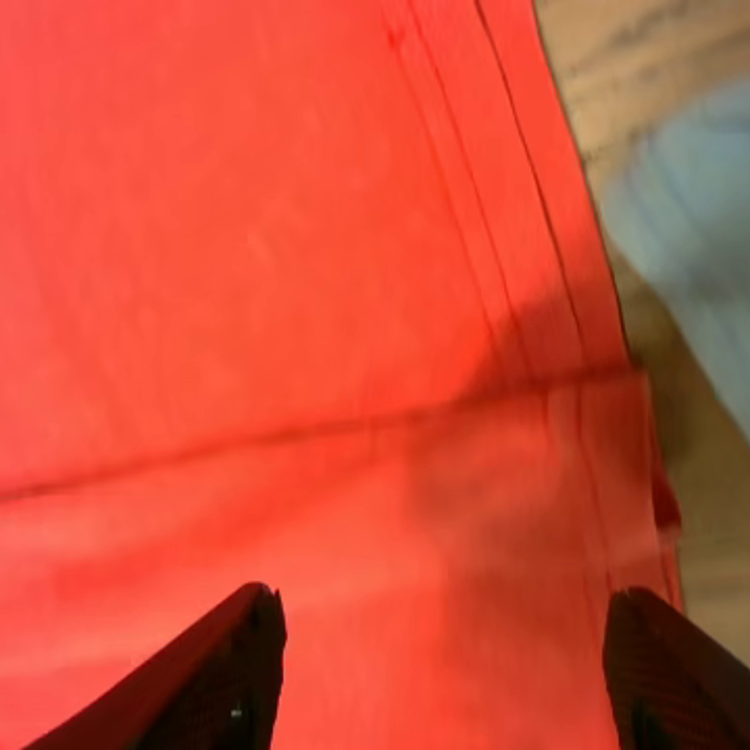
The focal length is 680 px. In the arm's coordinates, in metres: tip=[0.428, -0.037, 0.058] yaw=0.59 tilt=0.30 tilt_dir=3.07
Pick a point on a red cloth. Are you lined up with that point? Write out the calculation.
Red cloth: pixel (205, 340)
Spot straight below the gripper: (508, 459)
Offset right in the picture ≈ -0.078 m
Offset up in the picture ≈ 0.023 m
Picture right, in the arm's axes = (cos(yaw), sin(yaw)) = (cos(0.59), sin(0.59)) = (0.831, 0.556)
Picture up, in the arm's axes = (-sin(yaw), cos(yaw)) = (-0.556, 0.831)
Move = offset right × picture right + offset up × picture up = -0.078 × (0.831, 0.556) + 0.023 × (-0.556, 0.831) = (-0.078, -0.024) m
Goal = tip + move = (0.428, -0.037) + (-0.078, -0.024) = (0.350, -0.061) m
Distance to move = √((-0.078)² + (-0.024)²) = 0.082 m
Lined up (within 0.02 m)? 0.082 ≥ 0.02, so no
